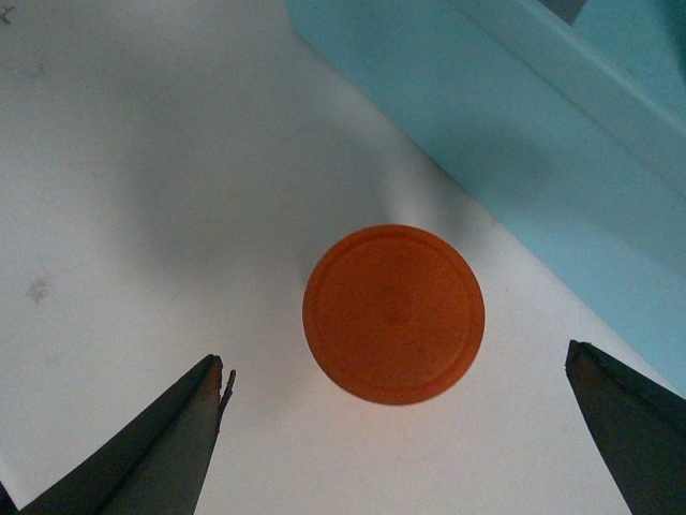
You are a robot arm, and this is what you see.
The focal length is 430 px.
How broad is the orange cylinder? Use meters. 0.046 m
For this image, determine the depth of the orange cylinder. Use meters. 0.107 m
